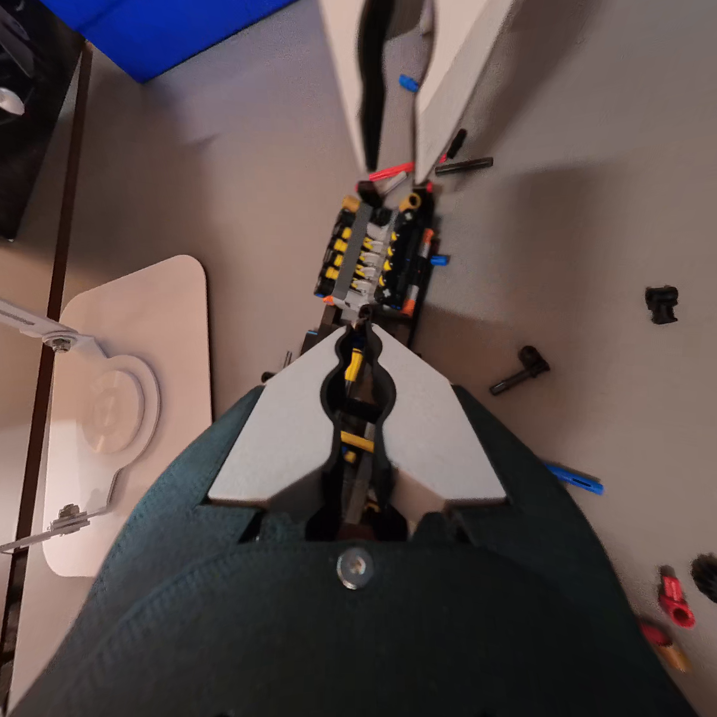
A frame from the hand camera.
Q1. Give me the depth of the point at (451, 133).
1. 23 mm
2. 49 mm
3. 105 mm
A1. 3

Q2. camera to the point at (33, 378) distance pls
1. 460 mm
2. 279 mm
A2. 2

Q3. Can you tell how far the point at (605, 307) is from the camera?
1. 143 mm
2. 74 mm
3. 38 mm
4. 280 mm
A3. 1

